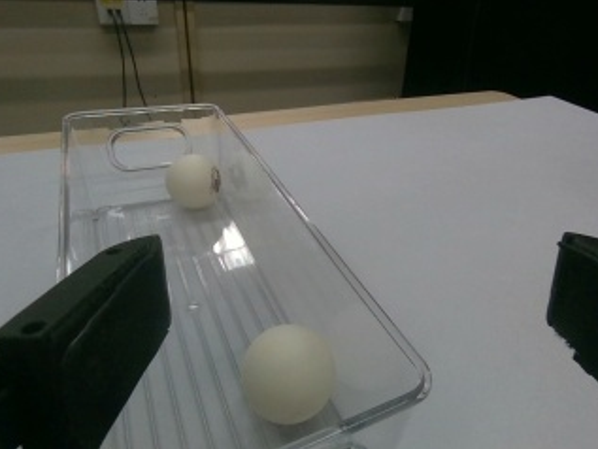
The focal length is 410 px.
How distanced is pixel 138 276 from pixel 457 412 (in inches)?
6.91

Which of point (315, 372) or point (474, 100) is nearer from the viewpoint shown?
point (315, 372)

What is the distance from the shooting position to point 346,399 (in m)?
0.189

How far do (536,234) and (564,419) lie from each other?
0.547 ft

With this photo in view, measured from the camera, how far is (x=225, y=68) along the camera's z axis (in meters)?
1.524

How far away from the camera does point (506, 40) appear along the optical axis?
1.256 m

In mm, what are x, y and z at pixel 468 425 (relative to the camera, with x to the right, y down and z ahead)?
(79, 93, 186)

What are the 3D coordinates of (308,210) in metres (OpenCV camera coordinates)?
(0.008, -0.011, 0.329)

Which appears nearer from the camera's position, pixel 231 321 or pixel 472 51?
pixel 231 321

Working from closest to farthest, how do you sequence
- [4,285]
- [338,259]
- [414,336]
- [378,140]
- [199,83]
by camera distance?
[338,259] → [414,336] → [4,285] → [378,140] → [199,83]

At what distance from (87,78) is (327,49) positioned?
887mm

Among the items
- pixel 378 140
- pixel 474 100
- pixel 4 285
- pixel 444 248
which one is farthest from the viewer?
pixel 474 100

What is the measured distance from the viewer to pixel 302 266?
0.672ft

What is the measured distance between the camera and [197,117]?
30.2 centimetres

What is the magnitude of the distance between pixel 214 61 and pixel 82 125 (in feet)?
4.395

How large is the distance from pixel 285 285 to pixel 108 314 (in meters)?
0.178

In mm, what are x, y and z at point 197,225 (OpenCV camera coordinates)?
(-73, 1, 300)

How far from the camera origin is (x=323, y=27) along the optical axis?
1604mm

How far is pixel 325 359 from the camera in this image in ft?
0.557

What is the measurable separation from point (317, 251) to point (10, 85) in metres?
1.461

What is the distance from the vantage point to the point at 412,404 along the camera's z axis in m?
0.119

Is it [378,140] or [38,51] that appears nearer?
[378,140]

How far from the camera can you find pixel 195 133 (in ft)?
1.008
